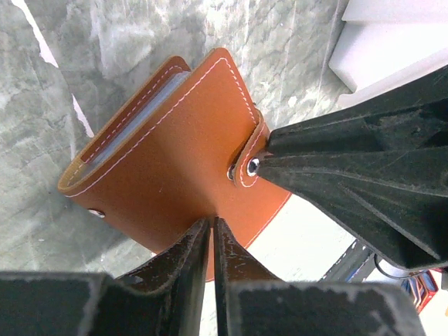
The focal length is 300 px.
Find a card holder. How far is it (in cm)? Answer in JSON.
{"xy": [172, 147], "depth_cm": 11.7}
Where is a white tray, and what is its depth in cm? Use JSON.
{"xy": [407, 39], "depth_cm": 16.0}
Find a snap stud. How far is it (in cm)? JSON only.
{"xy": [251, 164], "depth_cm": 14.3}
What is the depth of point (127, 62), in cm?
11.3
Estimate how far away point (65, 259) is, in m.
0.126
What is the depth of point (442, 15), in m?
0.147
